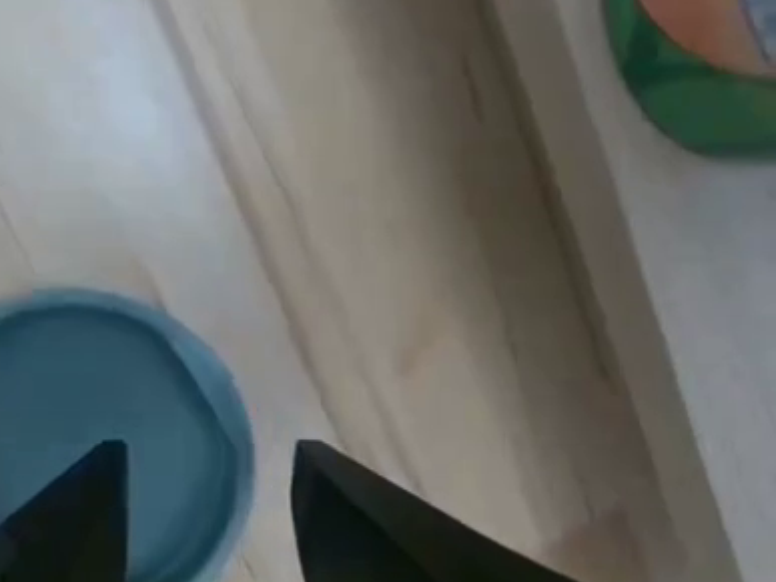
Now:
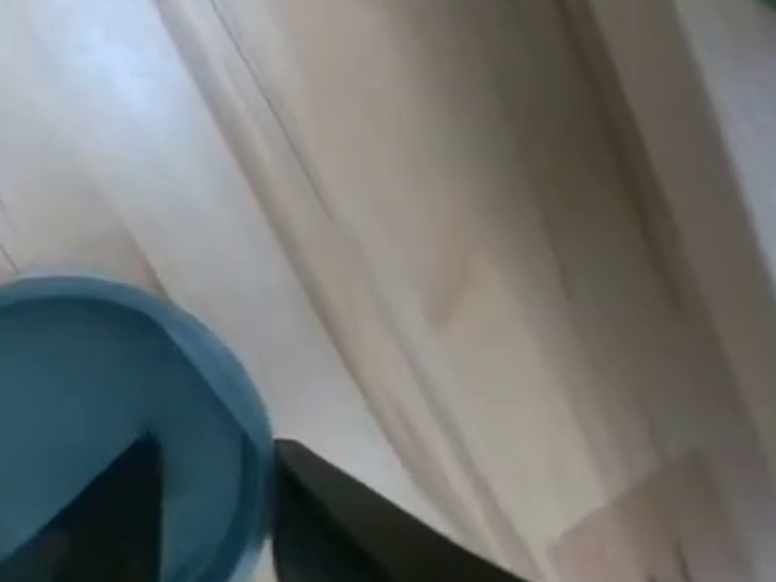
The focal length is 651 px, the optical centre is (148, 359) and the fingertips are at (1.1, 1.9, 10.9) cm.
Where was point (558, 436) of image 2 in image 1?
[501, 480]
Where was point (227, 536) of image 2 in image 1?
[205, 532]
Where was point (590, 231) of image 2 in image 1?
[534, 307]
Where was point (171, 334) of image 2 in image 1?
[175, 348]
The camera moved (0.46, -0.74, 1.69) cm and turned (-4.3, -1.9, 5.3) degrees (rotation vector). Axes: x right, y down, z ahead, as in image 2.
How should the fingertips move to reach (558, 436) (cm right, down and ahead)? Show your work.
In image 1: (501, 480)
Lens distortion: small
Corrected for the turn = (501, 480) rotated by (4.3, 1.9, -5.3) degrees = (534, 398)
Disparity in y = 398 - 436 = -38 px
Pixels from centre = 398 - 359 = 39 px
Depth = (focal length * move down - pixels from centre * move ahead) / disparity = (651 * (-0.74) - 39 * 1.69) / (-38) = (-481.74 - 65.91) / (-38) = -547.65 / (-38) = 14.4 cm
Right of the camera = (x - centre x) * depth / focal length = (558 - 148) * 14.4 / 651 = 9.1 cm
Down from the camera = (y - centre y) * depth / focal length = (436 - 359) * 14.4 / 651 = 1.7 cm
From the fingertips = (right, down, depth) - fingertips = (9.1, 1.7, 14.4) - (1.1, 1.9, 10.9) = (8.0, -0.2, 3.5) cm
Between the fingers? no
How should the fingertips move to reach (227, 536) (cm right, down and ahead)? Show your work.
In image 1: (205, 532)
Lens distortion: small
Corrected for the turn = (205, 532) rotated by (4.3, 1.9, -5.3) degrees = (239, 474)
Disparity in y = 474 - 536 = -62 px
Pixels from centre = 474 - 359 = 115 px
Depth = (focal length * move down - pixels from centre * move ahead) / disparity = (651 * (-0.74) - 115 * 1.69) / (-62) = (-481.74 - 194.35) / (-62) = -676.09 / (-62) = 10.9 cm
Right of the camera = (x - centre x) * depth / focal length = (227 - 148) * 10.9 / 651 = 1.3 cm
Down from the camera = (y - centre y) * depth / focal length = (536 - 359) * 10.9 / 651 = 3.0 cm
From the fingertips = (right, down, depth) - fingertips = (1.3, 3.0, 10.9) - (1.1, 1.9, 10.9) = (0.2, 1.1, 0.0) cm
Between the fingers? maybe
